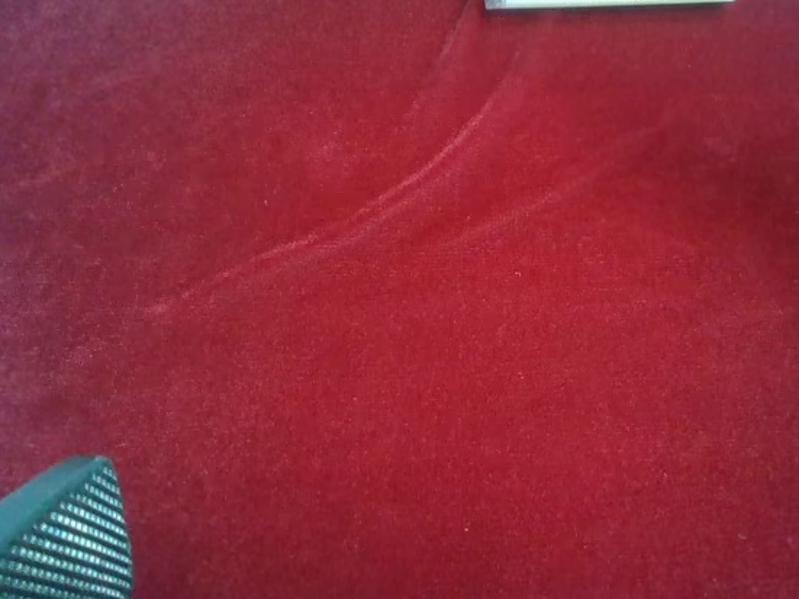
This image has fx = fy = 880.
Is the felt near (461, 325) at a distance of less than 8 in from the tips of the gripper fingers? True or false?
False.
